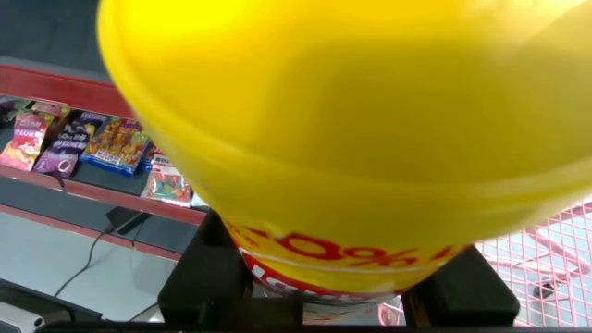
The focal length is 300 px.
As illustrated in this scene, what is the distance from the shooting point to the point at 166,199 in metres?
0.730

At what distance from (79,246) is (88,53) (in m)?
1.134

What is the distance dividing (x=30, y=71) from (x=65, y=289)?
112.4 centimetres

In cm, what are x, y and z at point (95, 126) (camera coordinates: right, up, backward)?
(-54.9, 11.6, -83.9)

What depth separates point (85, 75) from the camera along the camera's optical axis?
1.151 feet

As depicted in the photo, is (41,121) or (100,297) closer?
(41,121)

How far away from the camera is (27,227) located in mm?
1262

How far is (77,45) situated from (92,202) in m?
0.970

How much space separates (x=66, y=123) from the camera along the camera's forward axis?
0.857 metres

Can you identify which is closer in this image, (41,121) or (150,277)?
(41,121)

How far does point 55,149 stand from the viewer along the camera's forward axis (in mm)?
812

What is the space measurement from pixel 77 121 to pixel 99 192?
0.794 feet

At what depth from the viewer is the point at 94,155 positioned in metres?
0.771

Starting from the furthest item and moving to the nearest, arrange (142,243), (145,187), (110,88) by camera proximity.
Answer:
(142,243)
(145,187)
(110,88)

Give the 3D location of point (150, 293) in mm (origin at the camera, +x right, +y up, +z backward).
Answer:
(-529, -467, -1118)

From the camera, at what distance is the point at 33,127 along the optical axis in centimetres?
83.1

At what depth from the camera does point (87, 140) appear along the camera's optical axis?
0.818 meters
